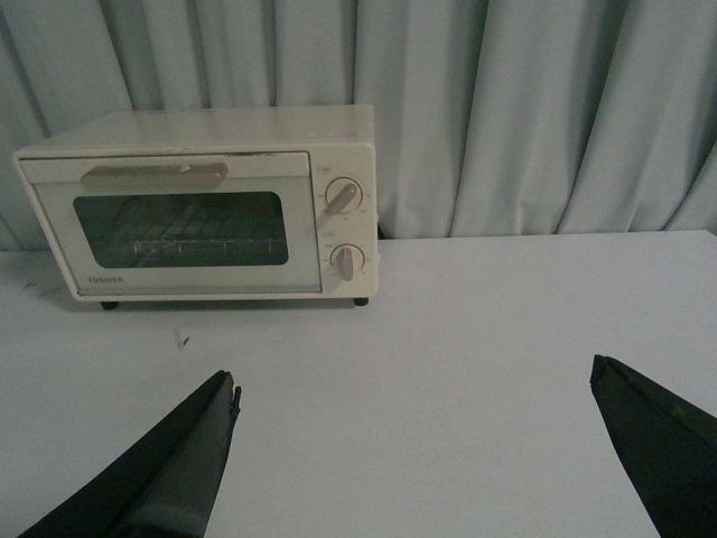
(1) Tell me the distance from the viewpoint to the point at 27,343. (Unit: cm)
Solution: approx. 50.8 cm
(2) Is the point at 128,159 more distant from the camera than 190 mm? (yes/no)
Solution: yes
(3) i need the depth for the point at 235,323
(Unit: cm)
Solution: approx. 53.3 cm
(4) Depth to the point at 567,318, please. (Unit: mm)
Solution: approx. 533 mm
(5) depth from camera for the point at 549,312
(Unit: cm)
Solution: approx. 54.4 cm
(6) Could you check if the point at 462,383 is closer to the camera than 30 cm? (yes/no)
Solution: no
